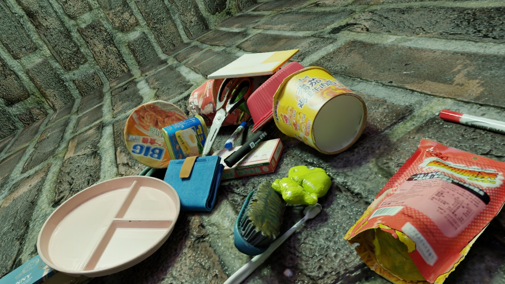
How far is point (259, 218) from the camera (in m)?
0.475
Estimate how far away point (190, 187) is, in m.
0.658
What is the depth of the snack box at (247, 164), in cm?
70.5
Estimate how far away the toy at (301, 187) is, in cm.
53.5
